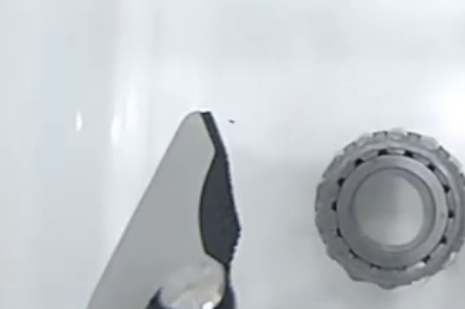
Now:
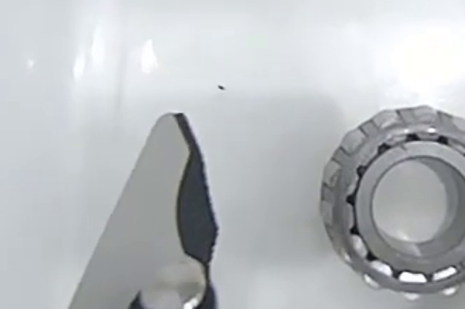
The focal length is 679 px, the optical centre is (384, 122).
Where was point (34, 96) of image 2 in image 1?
[84, 137]
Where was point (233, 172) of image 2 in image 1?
[244, 193]
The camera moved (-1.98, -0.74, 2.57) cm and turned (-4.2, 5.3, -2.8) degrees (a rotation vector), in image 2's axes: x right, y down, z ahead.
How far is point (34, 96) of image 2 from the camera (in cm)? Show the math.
In image 1: (84, 137)
Lens distortion: small
Without the rotation = (84, 137) rotated by (4.2, -5.3, 2.8) degrees = (6, 70)
Disparity in x = 6 - 34 = -28 px
Pixels from centre = 6 - 384 = -378 px
Depth = (focal length · move right - pixels from centre · move ahead) / disparity = (679 · (-1.98) - (-378) · 2.57) / (-28) = (-1344.42 - (-971.46)) / (-28) = -372.96 / (-28) = 13.3 cm
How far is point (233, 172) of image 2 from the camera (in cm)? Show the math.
In image 1: (244, 193)
Lens distortion: small
Without the rotation = (244, 193) rotated by (4.2, -5.3, 2.8) degrees = (176, 135)
Disparity in x = 176 - 233 = -57 px
Pixels from centre = 176 - 384 = -208 px
Depth = (focal length · move right - pixels from centre · move ahead) / disparity = (679 · (-1.98) - (-208) · 2.57) / (-57) = (-1344.42 - (-534.56)) / (-57) = -809.86 / (-57) = 14.2 cm
